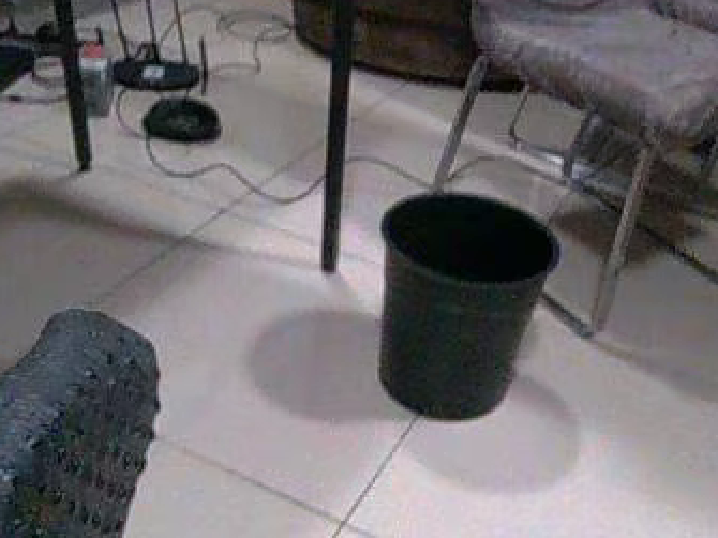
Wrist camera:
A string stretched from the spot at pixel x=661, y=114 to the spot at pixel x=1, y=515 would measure 117.8 cm.
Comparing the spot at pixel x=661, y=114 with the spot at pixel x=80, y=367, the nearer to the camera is the spot at pixel x=80, y=367.
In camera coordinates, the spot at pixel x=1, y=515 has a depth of 6.4 cm.
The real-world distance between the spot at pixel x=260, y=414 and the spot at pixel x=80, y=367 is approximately 109.6 cm.
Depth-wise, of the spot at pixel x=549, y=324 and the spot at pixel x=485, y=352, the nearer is the spot at pixel x=485, y=352.
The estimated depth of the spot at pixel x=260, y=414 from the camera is 116.2 cm.
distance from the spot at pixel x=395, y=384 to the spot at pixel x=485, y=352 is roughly 15.4 cm
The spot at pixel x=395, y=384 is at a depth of 118.8 cm.
